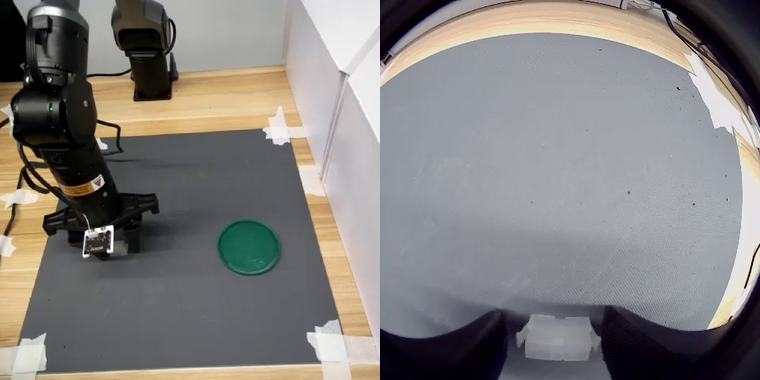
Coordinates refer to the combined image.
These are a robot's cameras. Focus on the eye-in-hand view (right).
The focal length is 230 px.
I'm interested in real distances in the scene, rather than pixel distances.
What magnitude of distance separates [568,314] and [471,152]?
7.9 cm

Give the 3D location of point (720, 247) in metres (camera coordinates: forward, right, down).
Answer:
(0.083, 0.085, 0.031)

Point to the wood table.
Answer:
[559, 19]

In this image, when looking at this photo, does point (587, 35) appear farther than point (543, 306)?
Yes

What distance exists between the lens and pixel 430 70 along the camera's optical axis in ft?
0.308

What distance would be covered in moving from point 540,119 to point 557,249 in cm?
5.2

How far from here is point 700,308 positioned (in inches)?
3.06

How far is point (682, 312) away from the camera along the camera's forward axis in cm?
7.8

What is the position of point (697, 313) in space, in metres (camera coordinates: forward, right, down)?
(0.077, 0.078, 0.070)

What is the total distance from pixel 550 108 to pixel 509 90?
0.023 m

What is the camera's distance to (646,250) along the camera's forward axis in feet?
0.270

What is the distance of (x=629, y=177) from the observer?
0.283ft

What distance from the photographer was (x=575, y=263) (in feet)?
0.266

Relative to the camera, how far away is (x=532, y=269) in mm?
80

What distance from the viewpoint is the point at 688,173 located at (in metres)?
0.088

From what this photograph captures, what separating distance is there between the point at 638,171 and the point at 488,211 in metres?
0.062
